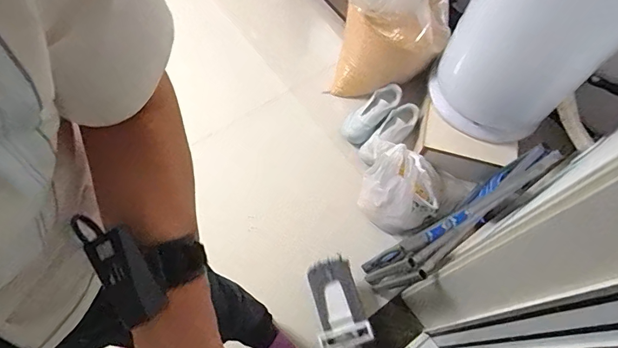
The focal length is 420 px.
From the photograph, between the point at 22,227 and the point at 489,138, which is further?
the point at 489,138

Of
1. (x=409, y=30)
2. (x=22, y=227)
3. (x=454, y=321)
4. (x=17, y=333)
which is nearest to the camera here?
(x=22, y=227)

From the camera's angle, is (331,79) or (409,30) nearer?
(409,30)

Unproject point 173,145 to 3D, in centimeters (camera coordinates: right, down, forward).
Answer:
(-11.5, -2.5, 36.0)

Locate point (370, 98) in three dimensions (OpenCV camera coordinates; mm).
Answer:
(215, -263, 1478)

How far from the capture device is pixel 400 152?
122.8 cm

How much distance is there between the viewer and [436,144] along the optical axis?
1475 millimetres

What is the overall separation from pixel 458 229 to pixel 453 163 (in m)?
0.456

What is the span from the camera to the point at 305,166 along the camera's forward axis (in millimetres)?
1522

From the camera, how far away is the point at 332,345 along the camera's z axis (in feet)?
3.602

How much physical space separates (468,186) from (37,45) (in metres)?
1.397

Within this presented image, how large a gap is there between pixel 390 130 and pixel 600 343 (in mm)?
929

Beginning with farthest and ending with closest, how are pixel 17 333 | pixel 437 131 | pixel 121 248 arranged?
pixel 437 131, pixel 17 333, pixel 121 248

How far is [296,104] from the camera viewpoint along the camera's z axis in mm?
1636

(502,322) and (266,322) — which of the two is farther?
(266,322)

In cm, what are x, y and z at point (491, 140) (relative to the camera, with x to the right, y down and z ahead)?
(58.2, -10.7, 134.6)

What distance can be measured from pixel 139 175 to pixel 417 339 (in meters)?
1.110

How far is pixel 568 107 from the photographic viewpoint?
4.222ft

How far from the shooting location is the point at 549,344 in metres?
0.747

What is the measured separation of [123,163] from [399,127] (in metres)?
1.211

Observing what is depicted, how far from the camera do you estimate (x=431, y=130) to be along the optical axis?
1455mm

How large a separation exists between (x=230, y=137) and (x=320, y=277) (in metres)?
0.714

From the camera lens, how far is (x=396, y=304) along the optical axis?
1.323 meters
